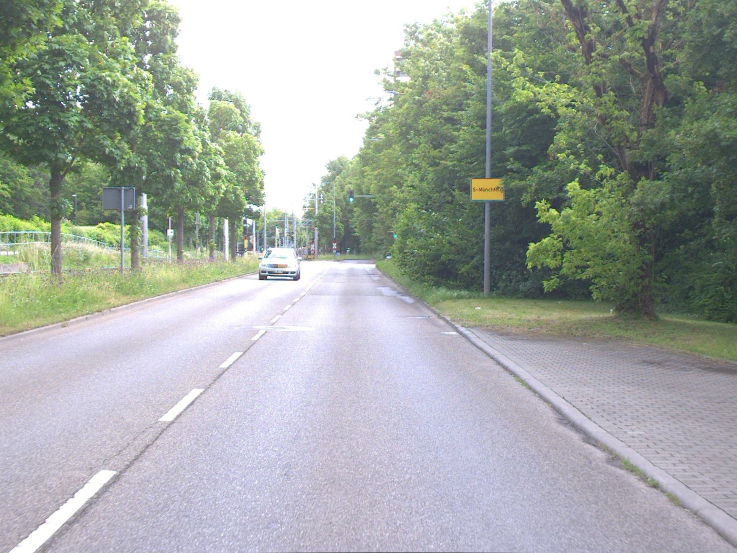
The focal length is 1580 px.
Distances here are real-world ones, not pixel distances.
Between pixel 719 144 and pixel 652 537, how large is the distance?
14.5 m

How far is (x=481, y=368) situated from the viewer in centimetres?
2028

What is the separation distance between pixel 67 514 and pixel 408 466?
2.98m

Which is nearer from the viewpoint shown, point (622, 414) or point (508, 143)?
point (622, 414)

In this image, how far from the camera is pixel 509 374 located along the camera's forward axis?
64.2 feet

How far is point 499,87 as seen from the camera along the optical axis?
143 feet

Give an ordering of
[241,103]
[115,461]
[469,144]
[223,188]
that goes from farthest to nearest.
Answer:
[241,103]
[223,188]
[469,144]
[115,461]

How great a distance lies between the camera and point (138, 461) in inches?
441

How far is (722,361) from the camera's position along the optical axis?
21089mm

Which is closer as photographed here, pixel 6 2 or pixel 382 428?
pixel 382 428

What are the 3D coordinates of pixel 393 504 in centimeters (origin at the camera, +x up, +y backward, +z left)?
(-137, -951, -15)

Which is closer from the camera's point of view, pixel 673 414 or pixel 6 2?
pixel 673 414

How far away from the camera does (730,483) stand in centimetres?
1043

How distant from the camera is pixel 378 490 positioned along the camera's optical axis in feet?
33.1

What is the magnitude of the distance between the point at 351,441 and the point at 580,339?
1361 centimetres

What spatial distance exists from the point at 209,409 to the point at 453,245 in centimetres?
2927

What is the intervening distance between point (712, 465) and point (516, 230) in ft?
102

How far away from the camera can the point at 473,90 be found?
48468 millimetres

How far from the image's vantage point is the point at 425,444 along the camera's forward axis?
40.6 ft

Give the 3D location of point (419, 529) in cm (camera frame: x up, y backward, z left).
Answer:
(-138, -868, -28)

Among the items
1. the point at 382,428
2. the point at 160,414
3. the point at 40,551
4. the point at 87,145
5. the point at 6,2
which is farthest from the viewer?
the point at 87,145

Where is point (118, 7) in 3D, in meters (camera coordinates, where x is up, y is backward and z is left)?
(6.10, -35.99, 5.71)

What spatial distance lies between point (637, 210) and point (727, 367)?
25.1ft
